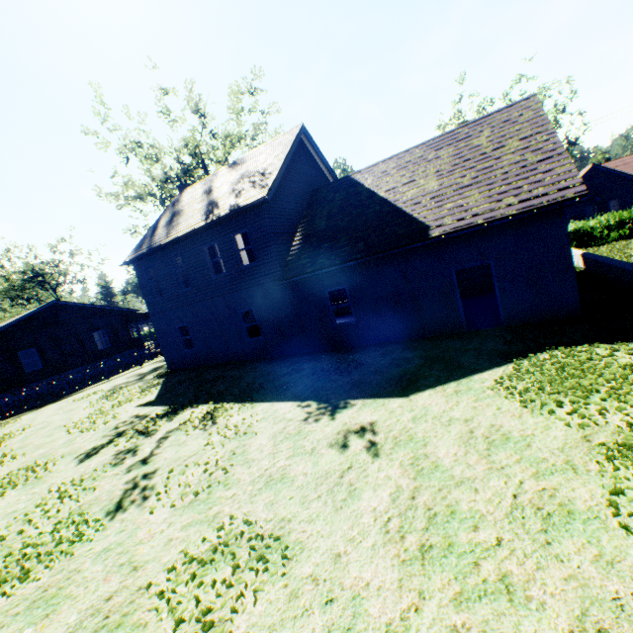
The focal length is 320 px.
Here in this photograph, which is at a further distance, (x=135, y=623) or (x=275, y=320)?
(x=275, y=320)

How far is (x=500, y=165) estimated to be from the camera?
431 inches

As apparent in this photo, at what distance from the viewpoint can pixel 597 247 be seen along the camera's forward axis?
21.2 meters

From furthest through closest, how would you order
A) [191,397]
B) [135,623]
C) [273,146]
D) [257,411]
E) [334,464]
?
1. [273,146]
2. [191,397]
3. [257,411]
4. [334,464]
5. [135,623]

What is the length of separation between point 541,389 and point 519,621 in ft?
14.5

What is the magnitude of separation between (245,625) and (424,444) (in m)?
3.49

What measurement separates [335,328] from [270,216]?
5770 mm

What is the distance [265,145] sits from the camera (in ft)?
60.0

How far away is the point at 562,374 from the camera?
629cm

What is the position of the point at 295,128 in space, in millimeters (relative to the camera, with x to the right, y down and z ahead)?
(-1163, -10306, 17312)

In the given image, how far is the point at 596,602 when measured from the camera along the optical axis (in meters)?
2.65

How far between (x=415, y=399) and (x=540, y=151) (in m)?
9.43

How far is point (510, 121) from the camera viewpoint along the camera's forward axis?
40.1 feet

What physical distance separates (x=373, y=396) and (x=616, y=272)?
427 inches

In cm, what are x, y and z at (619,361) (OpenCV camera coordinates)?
(607, 90, 634)

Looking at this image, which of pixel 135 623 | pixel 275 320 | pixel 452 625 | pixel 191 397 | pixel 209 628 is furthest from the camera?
pixel 275 320

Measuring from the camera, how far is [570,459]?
4.22 m

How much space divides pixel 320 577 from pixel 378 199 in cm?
1320

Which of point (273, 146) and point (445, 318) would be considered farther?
point (273, 146)

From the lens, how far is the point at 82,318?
87.1 ft

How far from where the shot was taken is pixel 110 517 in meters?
5.75

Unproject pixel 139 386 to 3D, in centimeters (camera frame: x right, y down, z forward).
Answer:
(-944, 373, 1692)
